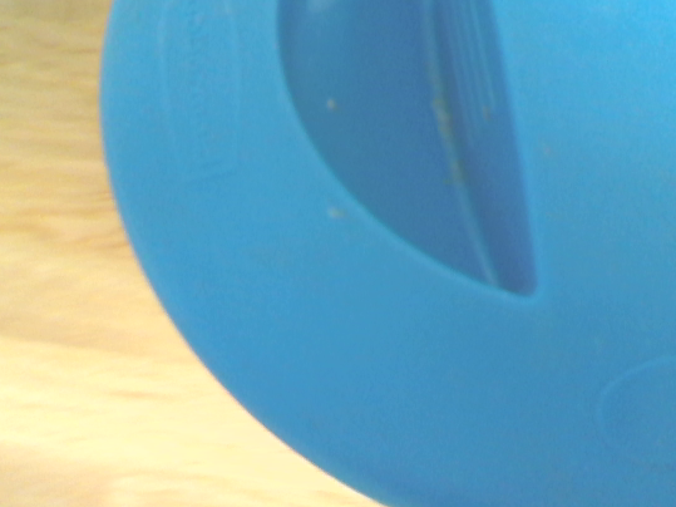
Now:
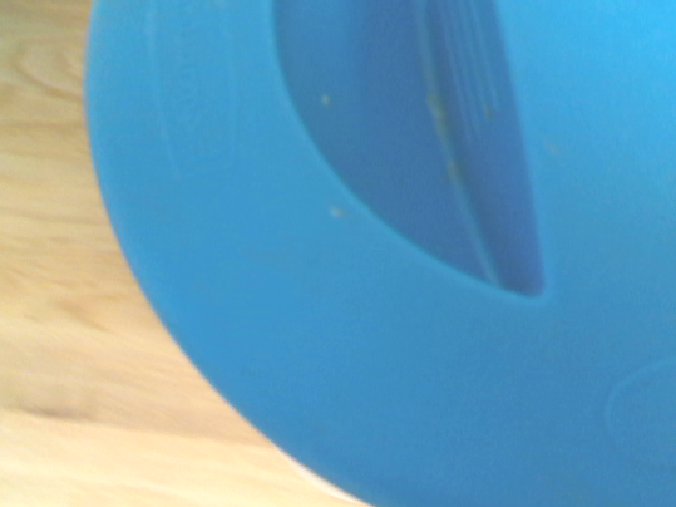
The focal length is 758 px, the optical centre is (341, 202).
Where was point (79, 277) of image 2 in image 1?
out of view
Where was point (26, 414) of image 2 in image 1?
out of view
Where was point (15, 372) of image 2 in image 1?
out of view
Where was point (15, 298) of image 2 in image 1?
out of view
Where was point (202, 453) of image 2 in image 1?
[19, 344]
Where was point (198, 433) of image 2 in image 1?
[17, 325]
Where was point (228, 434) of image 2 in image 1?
[47, 327]
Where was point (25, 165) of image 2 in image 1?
out of view
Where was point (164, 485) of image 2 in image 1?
out of view
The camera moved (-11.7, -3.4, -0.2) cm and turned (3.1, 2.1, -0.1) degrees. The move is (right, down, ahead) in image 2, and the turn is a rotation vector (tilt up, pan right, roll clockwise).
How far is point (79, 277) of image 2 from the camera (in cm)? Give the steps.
Match in image 1: out of view, so can't triangulate
Estimated depth ≈ 45.0 cm
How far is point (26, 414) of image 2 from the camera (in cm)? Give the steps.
Match in image 1: out of view, so can't triangulate
Estimated depth ≈ 41.8 cm
